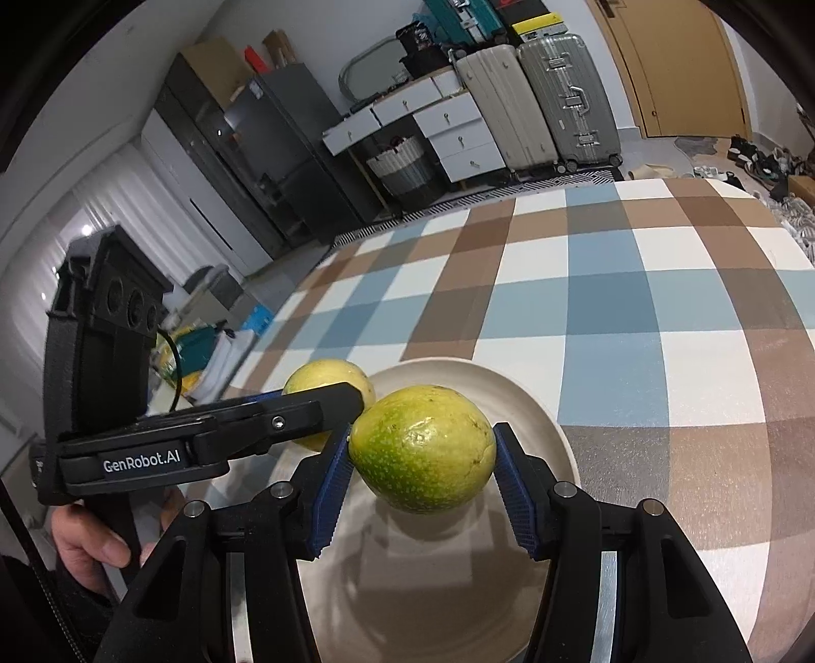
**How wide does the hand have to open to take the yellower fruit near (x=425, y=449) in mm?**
Roughly 47mm

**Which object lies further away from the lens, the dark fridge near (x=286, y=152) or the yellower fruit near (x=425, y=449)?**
The dark fridge

